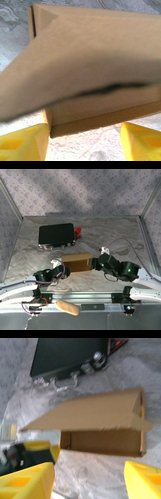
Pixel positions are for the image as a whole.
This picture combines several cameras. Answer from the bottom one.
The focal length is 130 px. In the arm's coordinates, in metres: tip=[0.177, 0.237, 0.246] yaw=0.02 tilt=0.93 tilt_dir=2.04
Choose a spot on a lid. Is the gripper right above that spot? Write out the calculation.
Lid: at (91, 413)
Spot straight below the gripper: (144, 467)
Gap right in the picture ≈ -0.052 m
Gap up in the picture ≈ 0.089 m
Picture right, in the arm's axes = (cos(yaw), sin(yaw)) = (cos(0.02), sin(0.02)) = (1.000, 0.020)
Picture up, in the arm's axes = (-sin(yaw), cos(yaw)) = (-0.020, 1.000)
Move = gap right × picture right + gap up × picture up = -0.052 × (1.000, 0.020) + 0.089 × (-0.020, 1.000) = (-0.054, 0.088) m
Goal = tip + move = (0.177, 0.237) + (-0.054, 0.088) = (0.123, 0.325) m
Distance to move = √((-0.054)² + 0.088²) = 0.103 m
Lined up (within 0.02 m)? 0.103 ≥ 0.02, so no
